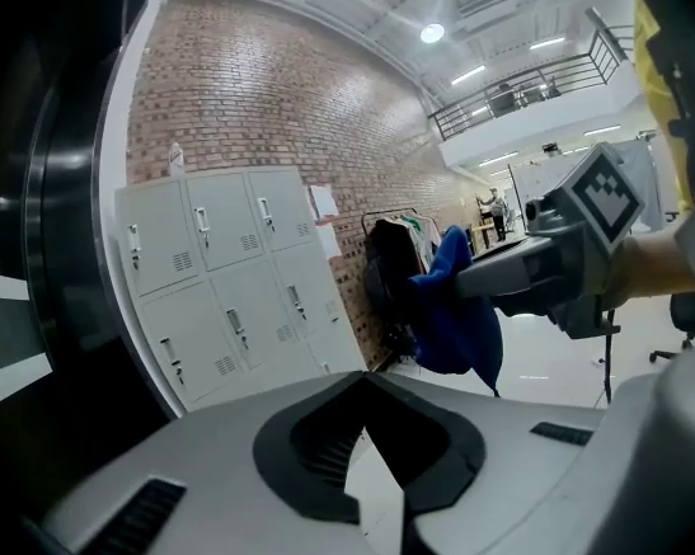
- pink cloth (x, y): Not in the image.
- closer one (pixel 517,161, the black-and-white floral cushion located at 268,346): Can't see any black-and-white floral cushion.
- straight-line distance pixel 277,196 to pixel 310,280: 0.5m.
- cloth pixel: 455,319
